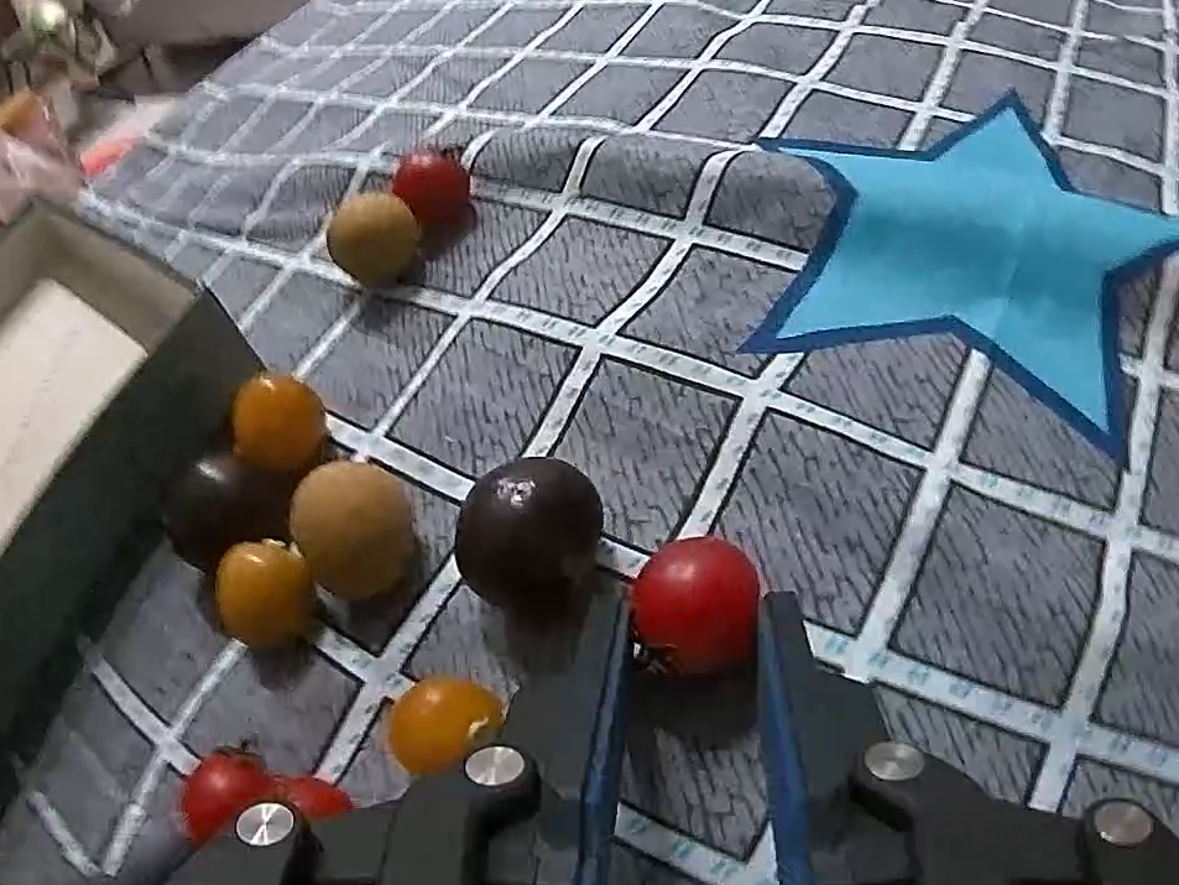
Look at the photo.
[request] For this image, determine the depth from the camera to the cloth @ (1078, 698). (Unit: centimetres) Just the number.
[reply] 11.3
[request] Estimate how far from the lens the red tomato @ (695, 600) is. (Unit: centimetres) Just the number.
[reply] 11.5
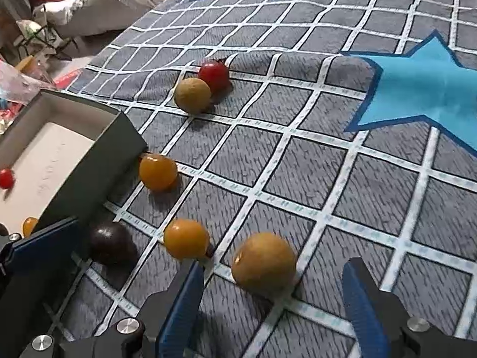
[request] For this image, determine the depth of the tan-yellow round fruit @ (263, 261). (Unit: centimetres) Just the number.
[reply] 11.7
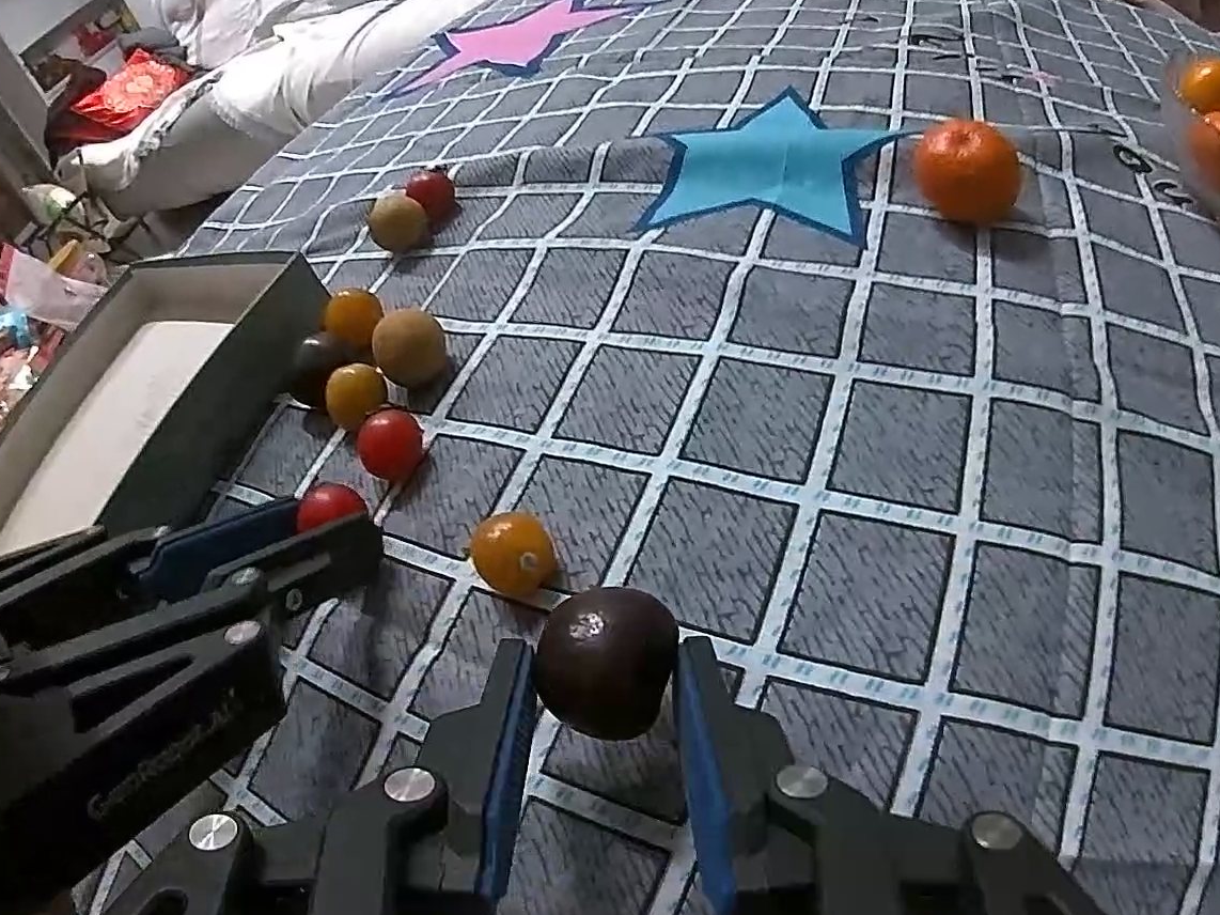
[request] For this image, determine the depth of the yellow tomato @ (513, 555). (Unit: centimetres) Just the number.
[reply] 15.3
